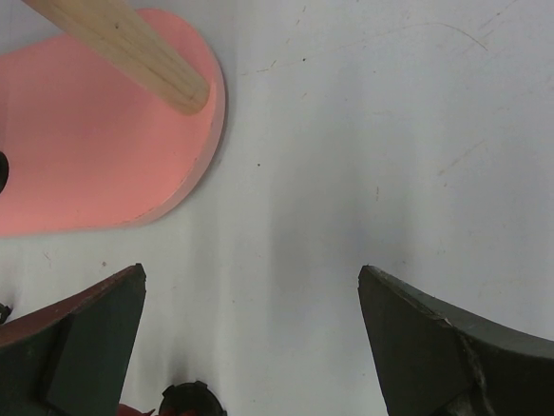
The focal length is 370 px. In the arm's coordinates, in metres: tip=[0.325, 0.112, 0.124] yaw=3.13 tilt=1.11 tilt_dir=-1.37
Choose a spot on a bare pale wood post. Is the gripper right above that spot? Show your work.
Bare pale wood post: pixel (107, 24)
Spot straight below the gripper: (318, 283)
Offset right in the picture ~ -0.065 m
Offset up in the picture ~ 0.119 m
Picture right, in the arm's axes = (cos(yaw), sin(yaw)) = (cos(3.13), sin(3.13)) = (-1.000, 0.012)
Picture up, in the arm's axes = (-sin(yaw), cos(yaw)) = (-0.012, -1.000)
Move = offset right * picture right + offset up * picture up = -0.065 * (-1.000, 0.012) + 0.119 * (-0.012, -1.000) = (0.064, -0.120) m
Goal = tip + move = (0.325, 0.112) + (0.064, -0.120) = (0.389, -0.008) m
Length of the move = sqrt(0.064**2 + (-0.120)**2) = 0.136 m
Lined up (within 0.02 m)? 0.136 >= 0.02, so no
